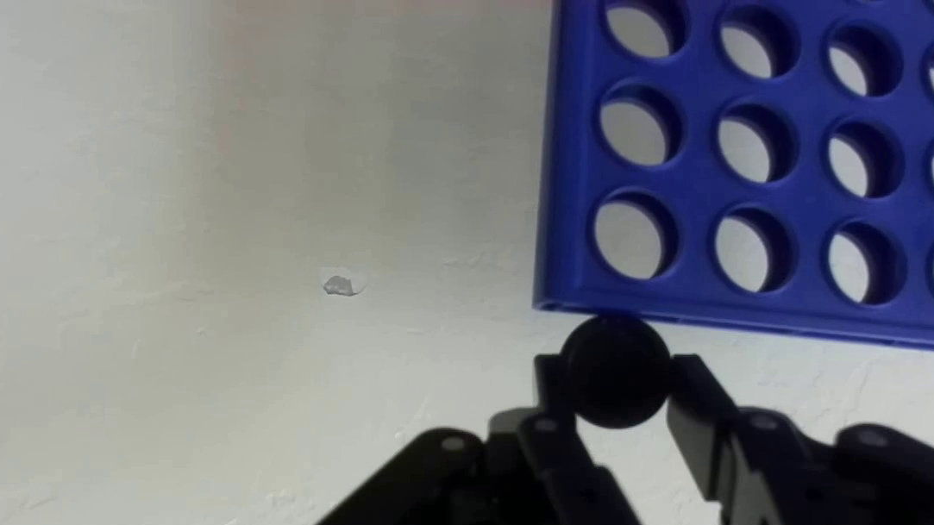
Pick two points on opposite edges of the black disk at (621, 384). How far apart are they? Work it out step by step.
True size ≈ 3.0 cm
Edges: (607, 315), (630, 427)
Size in pixels = sqrt((630 - 607)^2 + (427 - 315)^2) = 114 px
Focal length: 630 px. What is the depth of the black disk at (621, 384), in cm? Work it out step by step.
Depth = focal length * true size / size in pixels = 630 * 3.0 / 114 = 16.6 cm
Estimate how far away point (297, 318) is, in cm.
26.4
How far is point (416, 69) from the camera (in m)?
0.28
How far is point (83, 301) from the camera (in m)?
0.25
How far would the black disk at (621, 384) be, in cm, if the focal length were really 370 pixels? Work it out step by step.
Depth = focal length * true size / size in pixels = 370 * 3.0 / 114 = 9.7 cm
